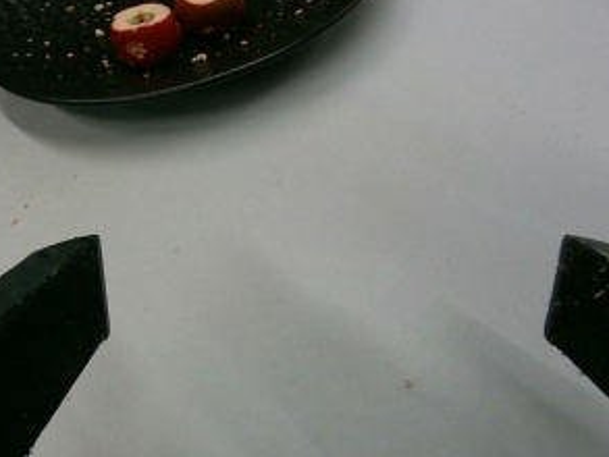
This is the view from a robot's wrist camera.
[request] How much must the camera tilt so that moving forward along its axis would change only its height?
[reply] approximately 34 deg
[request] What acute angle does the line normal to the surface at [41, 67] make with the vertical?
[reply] approximately 17 deg
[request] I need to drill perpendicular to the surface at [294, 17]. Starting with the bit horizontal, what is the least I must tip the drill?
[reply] approximately 74 deg
